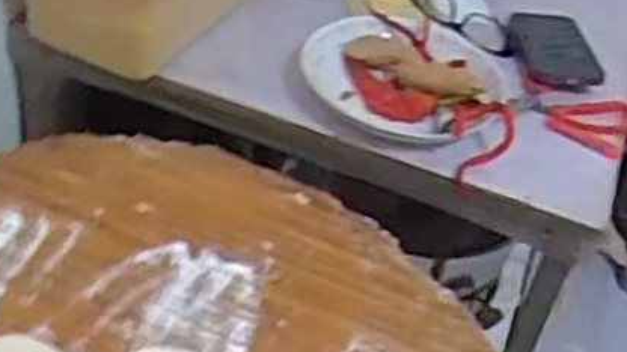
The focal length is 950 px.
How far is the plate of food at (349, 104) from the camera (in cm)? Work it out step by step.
Edge pixels: (297, 60), (510, 93)
Real size ≈ 21.2 cm
Size in the image = √((510 − 297)² + (93 − 60)²) = 216 px
Distance from the camera = focal length × real size / size in the image = 950 × 21.2 / 216 = 93.2 cm
